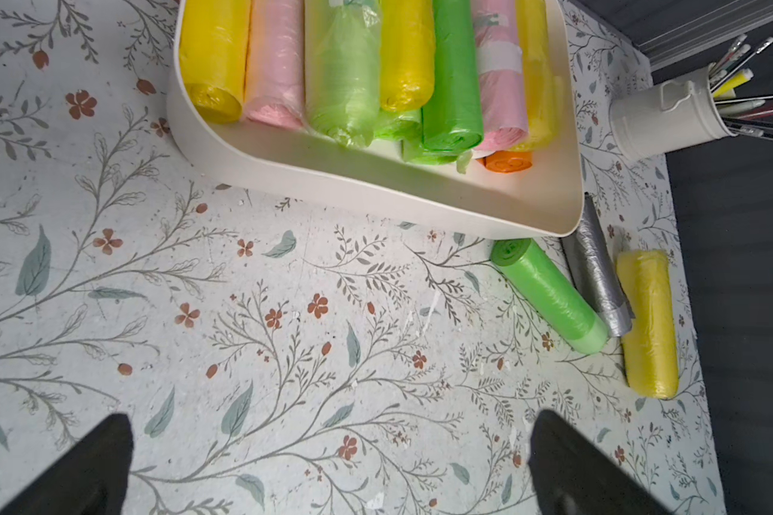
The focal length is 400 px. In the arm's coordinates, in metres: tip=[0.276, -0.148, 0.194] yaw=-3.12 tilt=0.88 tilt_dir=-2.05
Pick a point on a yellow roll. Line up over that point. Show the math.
Yellow roll: at (218, 2)
Going straight down, the gripper lands at: (177, 368)
Error right in the picture: about -0.006 m, after correcting for the viewing angle (in raw pixels, the point is right of the landing spot)
Error up in the picture: about 0.202 m
Picture right, in the arm's axes = (cos(yaw), sin(yaw)) = (cos(-3.12), sin(-3.12)) = (-1.000, -0.022)
Picture up, in the arm's axes = (-sin(yaw), cos(yaw)) = (0.022, -1.000)
Move = error right * picture right + error up * picture up = -0.006 * (-1.000, -0.022) + 0.202 * (0.022, -1.000) = (0.010, -0.202) m
New position = tip + move = (0.276, -0.148) + (0.010, -0.202) = (0.286, -0.350) m
Length of the move = sqrt(0.010^2 + (-0.202)^2) = 0.202 m
Lined up before moving (within 0.02 m)? 0.202 >= 0.02, so no
